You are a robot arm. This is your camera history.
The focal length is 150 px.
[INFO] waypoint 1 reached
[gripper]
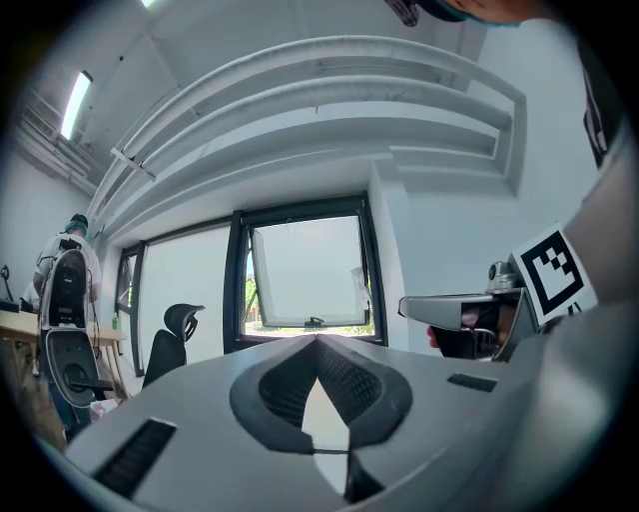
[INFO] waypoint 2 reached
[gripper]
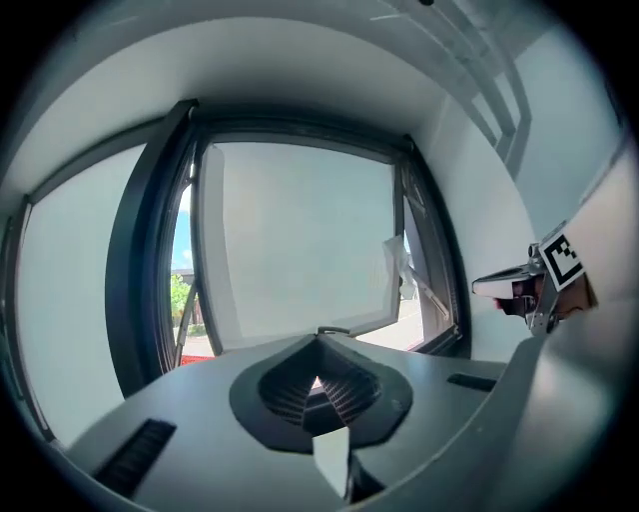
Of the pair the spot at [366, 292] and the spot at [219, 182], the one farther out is the spot at [366, 292].
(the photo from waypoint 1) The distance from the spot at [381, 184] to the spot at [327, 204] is 383 mm.
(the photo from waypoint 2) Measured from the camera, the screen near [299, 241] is 519 mm away.
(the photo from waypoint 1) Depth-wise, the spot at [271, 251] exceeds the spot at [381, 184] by 472 mm.
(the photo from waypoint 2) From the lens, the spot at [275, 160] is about 468 mm away.
